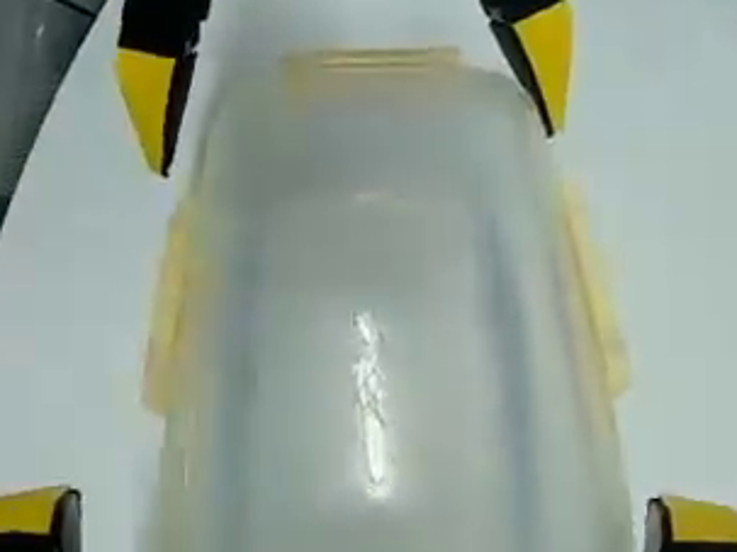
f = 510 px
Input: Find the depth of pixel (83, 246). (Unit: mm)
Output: Estimated at 217 mm.
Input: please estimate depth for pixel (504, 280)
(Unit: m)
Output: It's about 0.207 m away.
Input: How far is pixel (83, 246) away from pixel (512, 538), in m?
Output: I'd say 0.221 m.
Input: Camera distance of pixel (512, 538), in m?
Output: Roughly 0.159 m from the viewpoint.
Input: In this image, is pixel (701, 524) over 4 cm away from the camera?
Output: yes
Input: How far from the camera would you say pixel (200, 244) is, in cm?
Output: Roughly 21.6 cm from the viewpoint.
